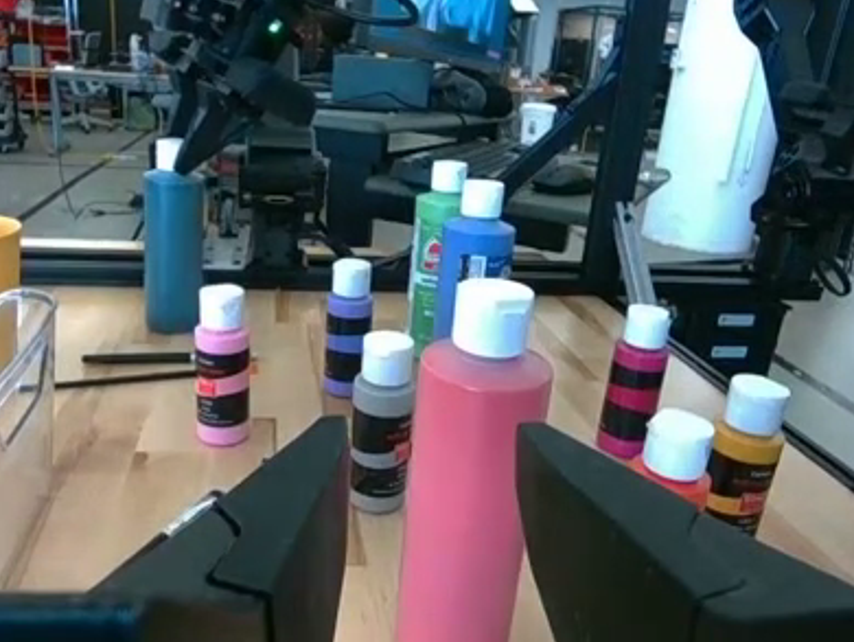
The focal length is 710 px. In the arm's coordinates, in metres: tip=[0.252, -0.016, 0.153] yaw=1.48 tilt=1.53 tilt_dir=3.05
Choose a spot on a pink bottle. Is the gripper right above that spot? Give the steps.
Pink bottle: at (471, 496)
Where the gripper would land: below the picture
Gap right in the picture ≈ 0.035 m
Gap up in the picture ≈ 0.131 m
Picture right, in the arm's axes = (cos(yaw), sin(yaw)) = (cos(1.48), sin(1.48)) = (0.091, 0.996)
Picture up, in the arm's axes = (-sin(yaw), cos(yaw)) = (-0.996, 0.091)
Move = gap right * picture right + gap up * picture up = 0.035 * (0.091, 0.996) + 0.131 * (-0.996, 0.091) = (-0.127, 0.047) m
Target = tip + move = (0.252, -0.016) + (-0.127, 0.047) = (0.125, 0.031) m
Length of the move = sqrt((-0.127)^2 + 0.047^2) = 0.135 m
Lined up (within 0.02 m)? 0.135 >= 0.02, so no
